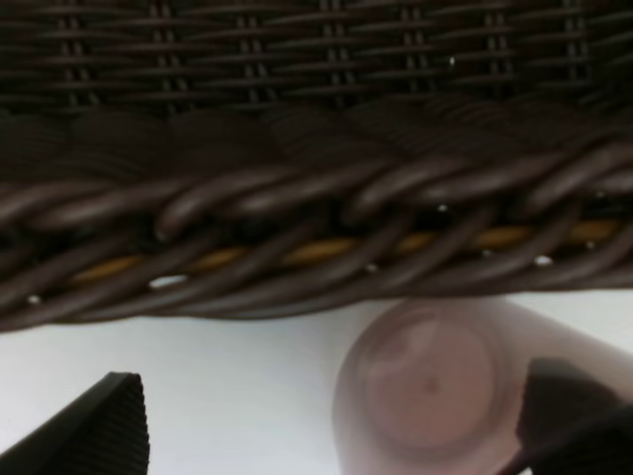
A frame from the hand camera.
[request] Distance from point 171,83 to point 616,51 (meters)? Just the number.
[reply] 0.118
[request] If I'm looking through this camera, how far away is point 616,51 (meters)? Just the number.
[reply] 0.162
[request] How far is point 537,87 from point 75,101 (meters)? Just the number.
[reply] 0.119
[request] Distance from point 23,52 to point 225,396 (meters)? Just the number.
[reply] 0.098
